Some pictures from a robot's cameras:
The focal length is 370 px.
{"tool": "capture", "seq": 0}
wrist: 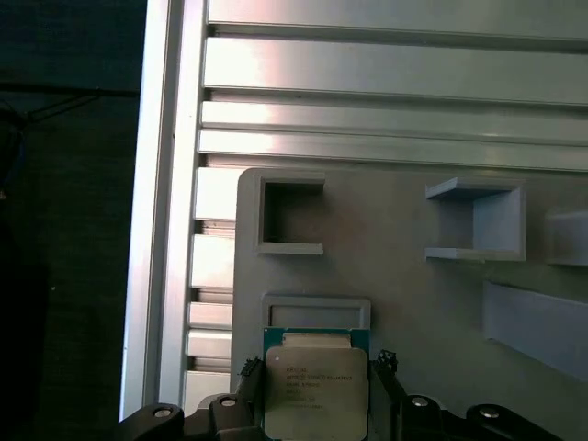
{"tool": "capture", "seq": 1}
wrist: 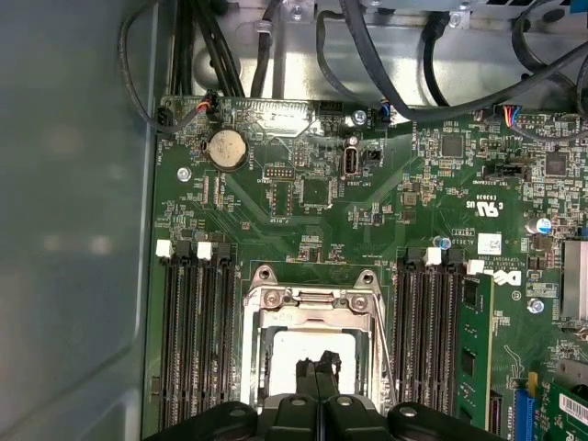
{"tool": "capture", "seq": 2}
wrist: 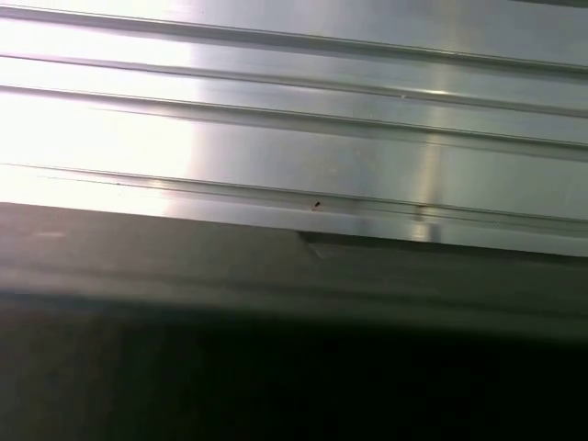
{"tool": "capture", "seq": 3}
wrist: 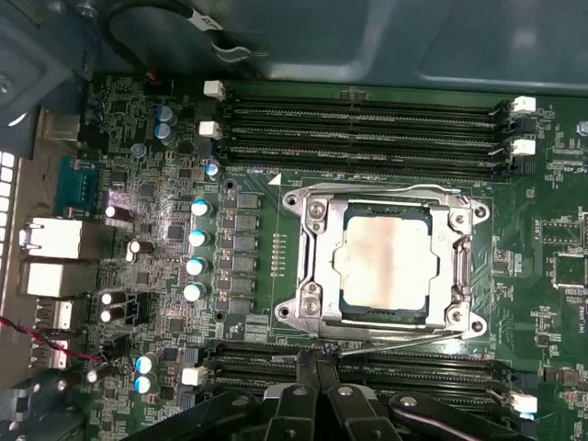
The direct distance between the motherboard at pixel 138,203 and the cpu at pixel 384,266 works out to 129 mm.
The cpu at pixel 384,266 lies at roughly 175 mm from the camera.
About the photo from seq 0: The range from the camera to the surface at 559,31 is 215 mm.
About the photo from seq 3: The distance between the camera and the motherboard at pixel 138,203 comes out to 189 mm.
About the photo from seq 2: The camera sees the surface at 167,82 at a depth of 185 mm.
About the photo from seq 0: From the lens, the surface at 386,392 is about 123 mm away.
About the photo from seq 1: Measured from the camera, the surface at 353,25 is 137 mm away.
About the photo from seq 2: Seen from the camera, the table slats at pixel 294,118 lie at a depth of 189 mm.
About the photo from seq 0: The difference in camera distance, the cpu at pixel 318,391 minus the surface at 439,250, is -38 mm.
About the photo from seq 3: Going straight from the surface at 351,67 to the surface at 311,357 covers 139 mm.
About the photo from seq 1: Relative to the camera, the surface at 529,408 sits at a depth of 189 mm.
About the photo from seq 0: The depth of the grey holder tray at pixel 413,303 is 205 mm.
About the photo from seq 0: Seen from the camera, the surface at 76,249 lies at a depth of 1059 mm.
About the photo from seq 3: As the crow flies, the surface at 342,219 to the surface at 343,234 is 8 mm.
